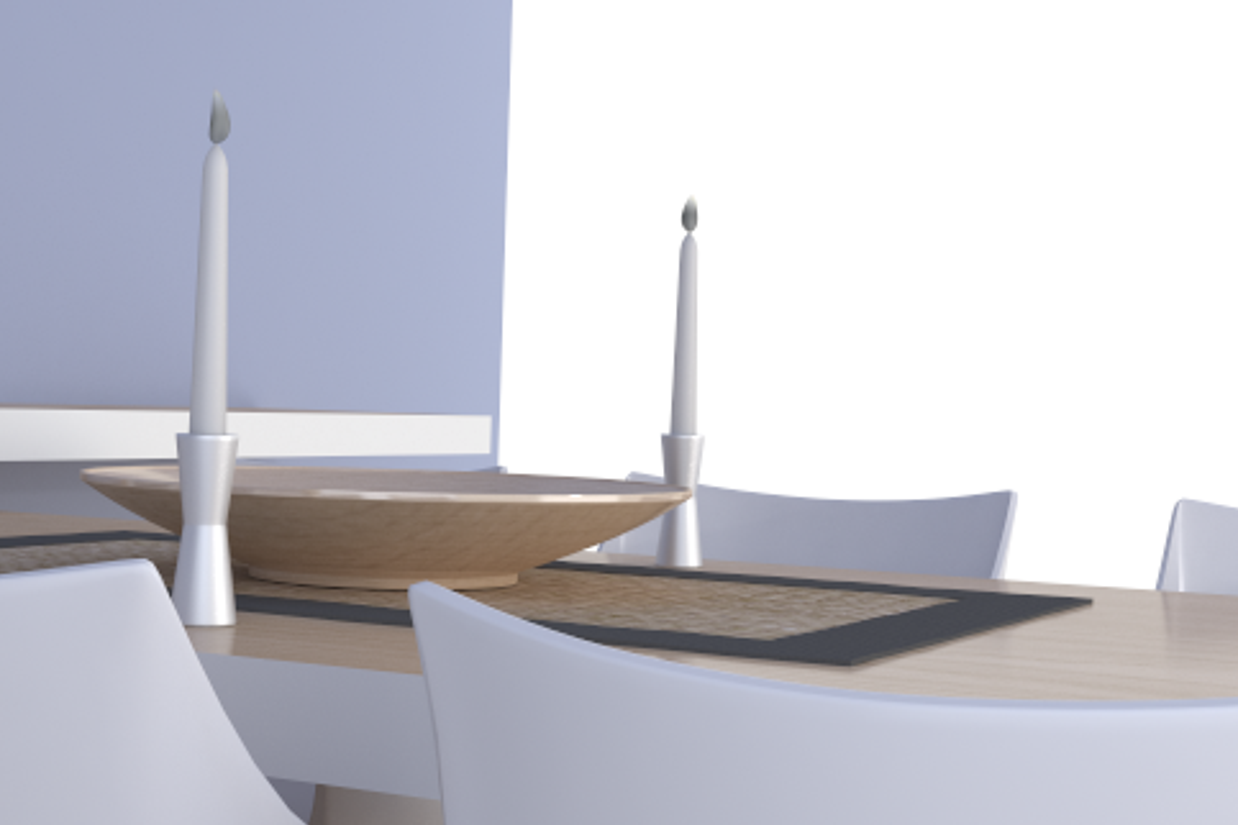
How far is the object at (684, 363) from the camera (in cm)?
212.4
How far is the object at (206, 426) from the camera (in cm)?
147.6
